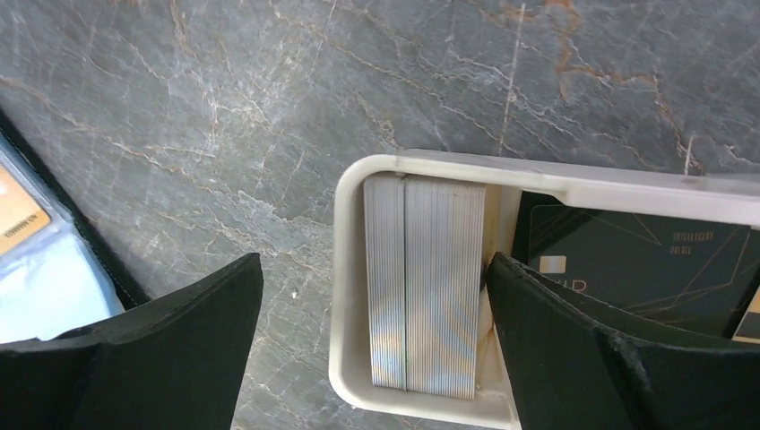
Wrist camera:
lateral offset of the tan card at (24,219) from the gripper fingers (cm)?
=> left: 18.6cm
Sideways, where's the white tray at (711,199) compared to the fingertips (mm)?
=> right: 103mm
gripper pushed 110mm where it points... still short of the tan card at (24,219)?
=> no
